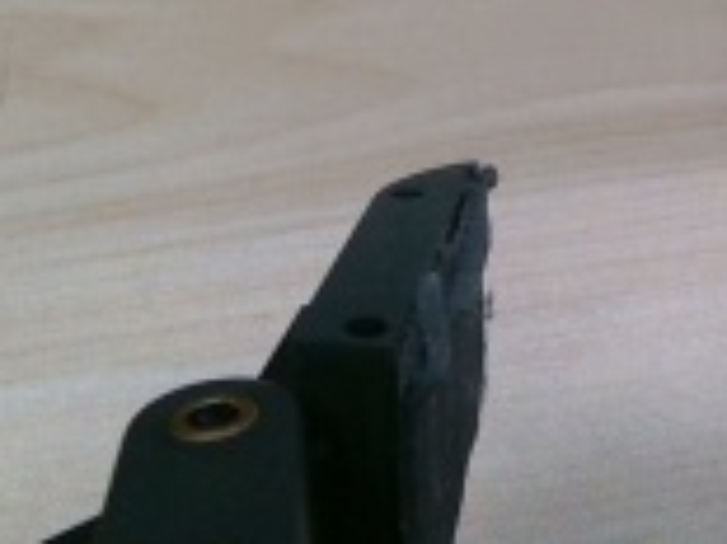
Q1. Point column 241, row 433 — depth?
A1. Approximately 0.072 m.

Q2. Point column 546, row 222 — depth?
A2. Approximately 0.156 m.

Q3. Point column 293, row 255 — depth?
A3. Approximately 0.157 m.

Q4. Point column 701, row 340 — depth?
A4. Approximately 0.141 m.

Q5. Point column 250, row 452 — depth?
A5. Approximately 0.070 m.

